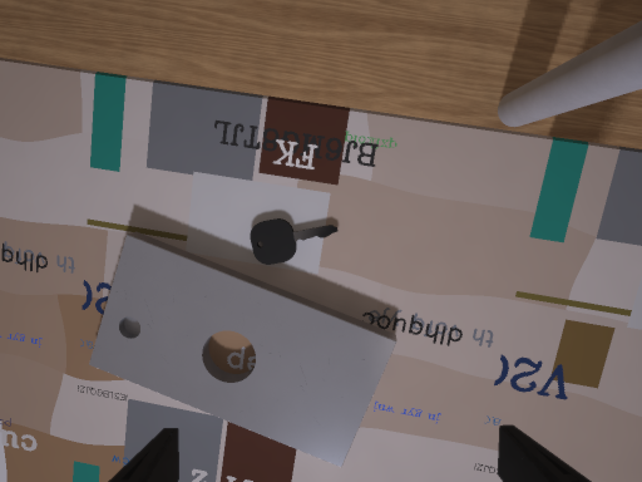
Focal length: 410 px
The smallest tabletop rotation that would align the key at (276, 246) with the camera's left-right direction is 12°.
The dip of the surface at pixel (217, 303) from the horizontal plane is 0°.
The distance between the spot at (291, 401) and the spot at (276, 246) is 9.8 cm.
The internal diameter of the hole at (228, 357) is 3.5 cm.
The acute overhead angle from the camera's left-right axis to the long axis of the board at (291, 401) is 21°.
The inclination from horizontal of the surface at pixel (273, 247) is 0°.
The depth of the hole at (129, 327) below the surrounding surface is 0.6 cm.
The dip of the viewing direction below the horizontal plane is 80°.
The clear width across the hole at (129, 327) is 1.5 cm.
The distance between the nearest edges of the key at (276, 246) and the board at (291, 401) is 1.2 cm.
